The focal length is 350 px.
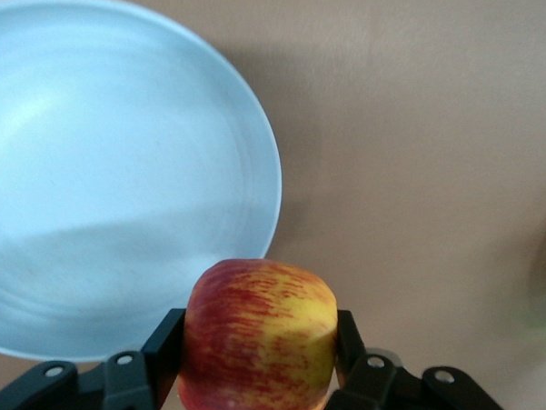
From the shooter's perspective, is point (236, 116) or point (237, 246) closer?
point (236, 116)

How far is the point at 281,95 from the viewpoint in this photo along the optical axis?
0.232 m

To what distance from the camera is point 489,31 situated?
11.02 inches

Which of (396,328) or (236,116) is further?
(396,328)

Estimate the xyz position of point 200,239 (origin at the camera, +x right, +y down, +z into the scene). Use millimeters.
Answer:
(-49, 23, 238)

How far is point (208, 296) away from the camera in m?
0.129

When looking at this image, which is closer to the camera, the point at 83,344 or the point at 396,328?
the point at 83,344

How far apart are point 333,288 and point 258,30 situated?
0.700ft

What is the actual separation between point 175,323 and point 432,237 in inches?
10.87

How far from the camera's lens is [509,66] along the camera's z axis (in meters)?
0.301

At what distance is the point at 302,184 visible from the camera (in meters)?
0.261

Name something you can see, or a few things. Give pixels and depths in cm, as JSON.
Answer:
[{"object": "light blue plate", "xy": [107, 185], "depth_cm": 20.6}]

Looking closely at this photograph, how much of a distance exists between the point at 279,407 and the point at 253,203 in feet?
0.448

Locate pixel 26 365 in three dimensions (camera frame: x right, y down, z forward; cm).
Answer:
(-15.8, 10.3, 22.8)

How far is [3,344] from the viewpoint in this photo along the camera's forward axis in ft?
0.634

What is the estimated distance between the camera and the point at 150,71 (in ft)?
0.624

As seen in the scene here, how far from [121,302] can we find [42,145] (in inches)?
4.19

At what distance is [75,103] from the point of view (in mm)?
186
